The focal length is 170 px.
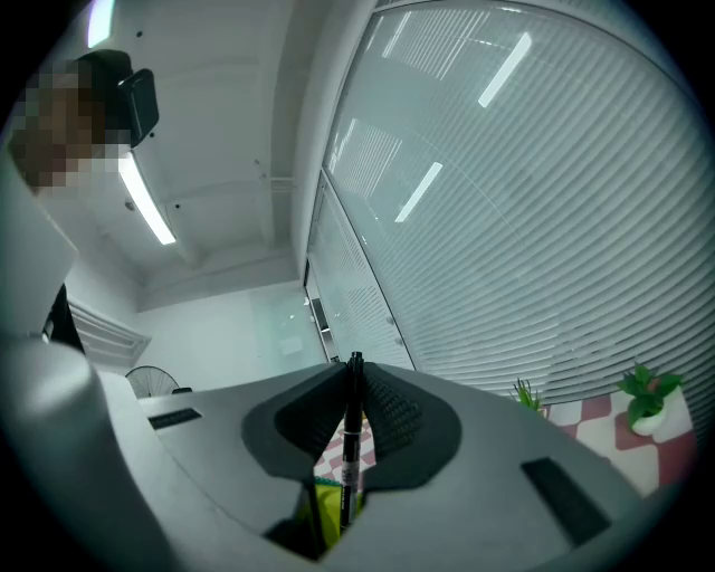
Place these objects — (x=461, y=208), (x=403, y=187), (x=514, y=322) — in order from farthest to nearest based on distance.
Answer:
1. (x=403, y=187)
2. (x=461, y=208)
3. (x=514, y=322)

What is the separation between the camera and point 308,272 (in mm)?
2361

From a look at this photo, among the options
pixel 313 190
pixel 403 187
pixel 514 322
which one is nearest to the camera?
pixel 514 322

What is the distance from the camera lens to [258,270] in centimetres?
257.9

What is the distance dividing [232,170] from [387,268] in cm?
221.9

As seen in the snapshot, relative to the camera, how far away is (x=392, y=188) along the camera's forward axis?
1.908ft

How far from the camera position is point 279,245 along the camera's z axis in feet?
9.669

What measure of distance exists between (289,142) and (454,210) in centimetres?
216.9

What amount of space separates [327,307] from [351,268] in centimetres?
71.5

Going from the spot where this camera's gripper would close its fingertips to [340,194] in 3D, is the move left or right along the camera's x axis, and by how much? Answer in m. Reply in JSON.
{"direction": "left", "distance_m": 0.108}

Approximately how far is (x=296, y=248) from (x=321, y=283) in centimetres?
112.7

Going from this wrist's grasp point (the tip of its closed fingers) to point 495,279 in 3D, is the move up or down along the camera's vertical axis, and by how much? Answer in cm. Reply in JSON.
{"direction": "up", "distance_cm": 6.0}

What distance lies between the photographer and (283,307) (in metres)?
2.399

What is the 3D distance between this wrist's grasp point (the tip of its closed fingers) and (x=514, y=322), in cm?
43.3

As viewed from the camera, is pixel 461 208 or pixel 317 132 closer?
pixel 461 208

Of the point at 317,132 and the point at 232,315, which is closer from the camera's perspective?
the point at 317,132

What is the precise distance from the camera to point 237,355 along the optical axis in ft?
6.065

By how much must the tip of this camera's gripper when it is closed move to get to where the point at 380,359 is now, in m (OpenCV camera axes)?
(0.125, 0.368, 0.771)

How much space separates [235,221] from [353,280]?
2380mm

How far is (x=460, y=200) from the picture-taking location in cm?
37.8

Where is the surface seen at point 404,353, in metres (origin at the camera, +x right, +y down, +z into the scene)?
(0.194, 0.300, 0.670)

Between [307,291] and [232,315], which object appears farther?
[307,291]

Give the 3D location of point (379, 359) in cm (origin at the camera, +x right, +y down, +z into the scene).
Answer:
(11.3, 42.7, 89.1)

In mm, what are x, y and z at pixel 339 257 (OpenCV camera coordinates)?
(-138, -175, 1155)

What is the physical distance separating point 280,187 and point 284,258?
1269 mm

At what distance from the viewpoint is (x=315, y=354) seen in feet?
7.382

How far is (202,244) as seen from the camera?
2137 mm
